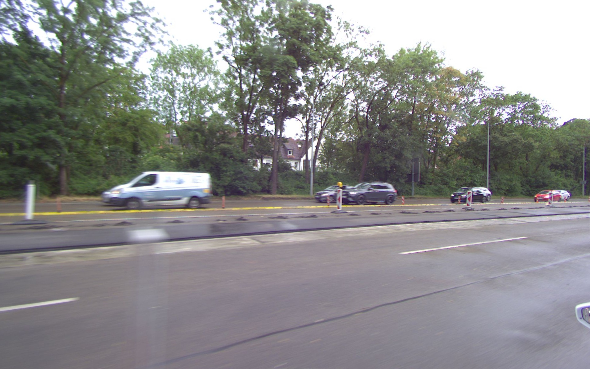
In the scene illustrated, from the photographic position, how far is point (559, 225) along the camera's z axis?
12.0m

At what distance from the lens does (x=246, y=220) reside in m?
11.5

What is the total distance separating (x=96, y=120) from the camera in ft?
72.8

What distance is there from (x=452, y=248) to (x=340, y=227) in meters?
3.99

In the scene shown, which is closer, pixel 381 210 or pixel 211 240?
pixel 211 240

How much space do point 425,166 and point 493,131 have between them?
1228 cm

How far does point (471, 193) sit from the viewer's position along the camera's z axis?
2206cm

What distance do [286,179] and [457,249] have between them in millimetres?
23378

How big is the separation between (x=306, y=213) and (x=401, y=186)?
2370 centimetres

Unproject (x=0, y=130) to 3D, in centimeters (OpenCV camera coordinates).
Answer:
(-1669, -304, 1699)

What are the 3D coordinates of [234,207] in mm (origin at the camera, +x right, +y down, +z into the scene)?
(-3446, 1104, 16671)

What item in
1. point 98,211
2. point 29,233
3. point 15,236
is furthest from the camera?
point 98,211

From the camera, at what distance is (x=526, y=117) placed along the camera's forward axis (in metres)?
45.8

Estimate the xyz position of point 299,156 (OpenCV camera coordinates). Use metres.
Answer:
(0.42, -6.90, 71.39)

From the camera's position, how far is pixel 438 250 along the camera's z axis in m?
7.11

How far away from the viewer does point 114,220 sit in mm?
10879

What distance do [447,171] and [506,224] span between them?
30.8 m

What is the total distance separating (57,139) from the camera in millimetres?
18088

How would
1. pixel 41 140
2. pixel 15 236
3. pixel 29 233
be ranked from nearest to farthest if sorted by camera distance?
pixel 15 236 → pixel 29 233 → pixel 41 140

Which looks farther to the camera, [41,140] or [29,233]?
[41,140]

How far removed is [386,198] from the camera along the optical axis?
2398 cm

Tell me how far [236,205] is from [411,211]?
9.68 meters
